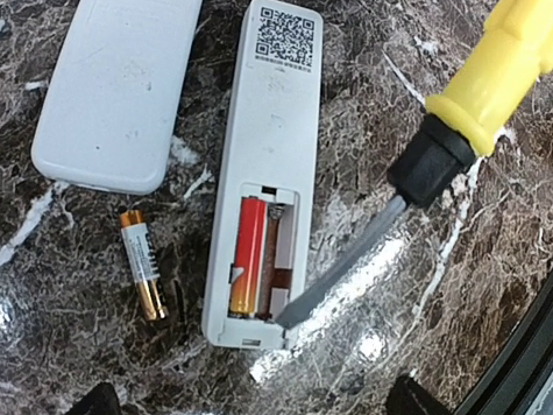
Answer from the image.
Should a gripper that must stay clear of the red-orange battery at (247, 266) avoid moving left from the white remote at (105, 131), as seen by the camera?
No.
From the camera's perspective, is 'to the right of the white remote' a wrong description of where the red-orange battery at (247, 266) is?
No.
